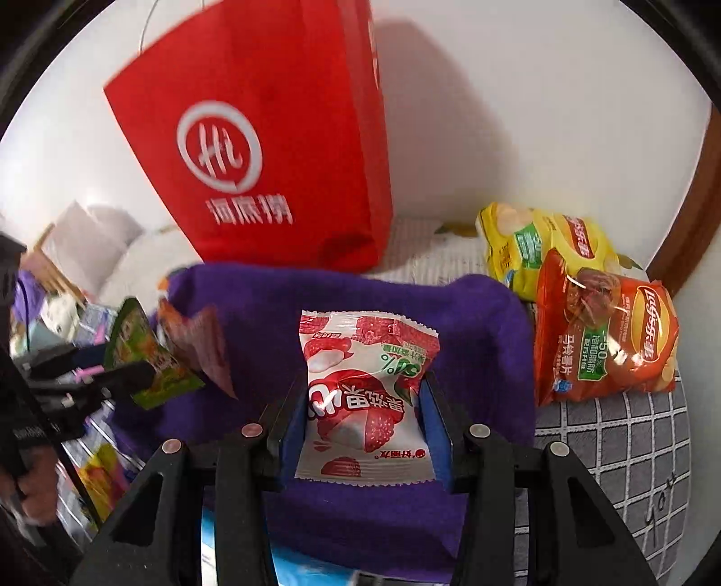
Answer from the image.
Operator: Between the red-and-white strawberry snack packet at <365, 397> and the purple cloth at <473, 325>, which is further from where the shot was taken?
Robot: The purple cloth lies farther out.
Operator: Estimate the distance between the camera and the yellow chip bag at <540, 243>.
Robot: 8.2 inches.
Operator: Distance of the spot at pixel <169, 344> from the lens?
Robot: The depth is 7.1 inches.
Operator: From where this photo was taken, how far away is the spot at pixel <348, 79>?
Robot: Estimated at 4.7 inches.
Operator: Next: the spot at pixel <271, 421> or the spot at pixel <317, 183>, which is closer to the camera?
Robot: Should be the spot at pixel <271, 421>.
